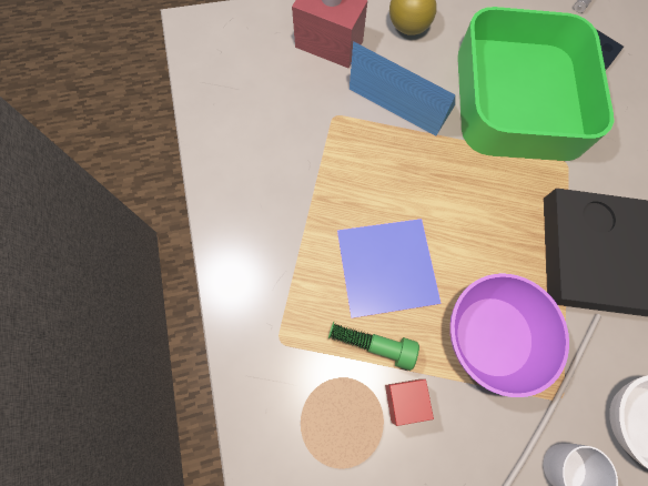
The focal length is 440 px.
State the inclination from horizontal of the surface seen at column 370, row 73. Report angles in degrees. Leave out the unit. 90
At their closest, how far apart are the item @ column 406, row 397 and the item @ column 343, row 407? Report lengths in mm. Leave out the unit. 7
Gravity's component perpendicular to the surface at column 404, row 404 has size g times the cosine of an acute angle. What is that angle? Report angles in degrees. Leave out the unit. 0
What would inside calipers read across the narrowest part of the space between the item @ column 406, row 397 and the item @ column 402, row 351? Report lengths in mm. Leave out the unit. 10
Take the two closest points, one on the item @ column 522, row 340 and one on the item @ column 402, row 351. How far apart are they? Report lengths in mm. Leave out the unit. 33
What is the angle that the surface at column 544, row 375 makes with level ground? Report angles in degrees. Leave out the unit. 74
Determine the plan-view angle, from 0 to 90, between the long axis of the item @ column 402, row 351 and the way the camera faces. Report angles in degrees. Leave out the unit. 72
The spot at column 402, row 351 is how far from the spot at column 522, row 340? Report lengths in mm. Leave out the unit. 144
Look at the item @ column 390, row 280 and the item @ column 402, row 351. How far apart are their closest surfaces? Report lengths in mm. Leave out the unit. 13
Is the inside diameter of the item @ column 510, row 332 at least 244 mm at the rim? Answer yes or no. no
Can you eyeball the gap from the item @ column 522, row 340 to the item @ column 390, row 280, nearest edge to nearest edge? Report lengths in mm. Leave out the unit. 20
